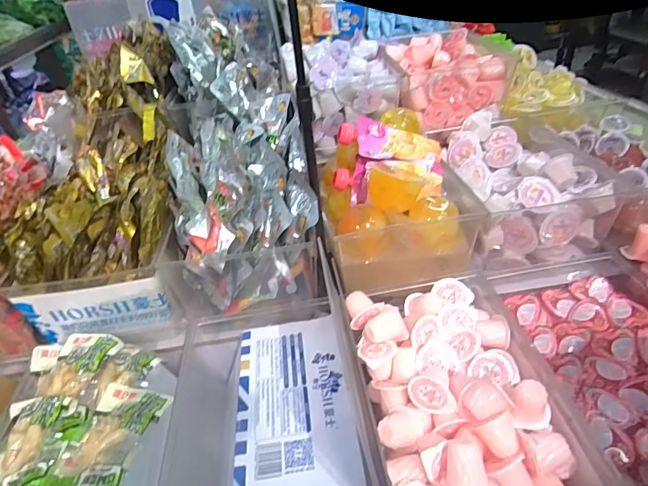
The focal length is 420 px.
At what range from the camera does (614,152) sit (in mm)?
767

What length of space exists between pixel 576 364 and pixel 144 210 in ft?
1.904

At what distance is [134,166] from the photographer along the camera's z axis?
0.674m

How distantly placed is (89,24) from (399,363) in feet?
3.138

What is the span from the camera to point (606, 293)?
0.593 meters

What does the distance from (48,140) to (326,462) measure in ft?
2.531

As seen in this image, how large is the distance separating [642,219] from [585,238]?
0.241ft

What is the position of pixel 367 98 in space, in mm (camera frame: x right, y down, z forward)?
(78, -260, 762)

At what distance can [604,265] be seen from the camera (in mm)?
629

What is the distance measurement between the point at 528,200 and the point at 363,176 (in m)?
0.238

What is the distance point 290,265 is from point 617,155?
63.6 centimetres

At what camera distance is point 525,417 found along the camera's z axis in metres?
0.439

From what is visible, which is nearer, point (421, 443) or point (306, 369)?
point (421, 443)

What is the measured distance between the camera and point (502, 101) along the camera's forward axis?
79.6cm

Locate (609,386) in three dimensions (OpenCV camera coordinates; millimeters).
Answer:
(343, 172, 508)

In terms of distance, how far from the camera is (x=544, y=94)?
86.0 centimetres

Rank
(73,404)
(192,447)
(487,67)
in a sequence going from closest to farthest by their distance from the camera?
(73,404), (192,447), (487,67)

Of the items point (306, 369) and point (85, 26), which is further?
point (85, 26)

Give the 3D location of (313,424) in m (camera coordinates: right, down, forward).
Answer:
(-0.012, 0.198, 0.462)

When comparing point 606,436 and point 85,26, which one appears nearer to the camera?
point 606,436

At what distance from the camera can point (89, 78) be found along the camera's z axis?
854 mm

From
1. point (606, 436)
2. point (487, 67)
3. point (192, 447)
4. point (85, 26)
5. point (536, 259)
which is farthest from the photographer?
point (85, 26)

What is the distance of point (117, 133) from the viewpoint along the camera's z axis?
735 millimetres
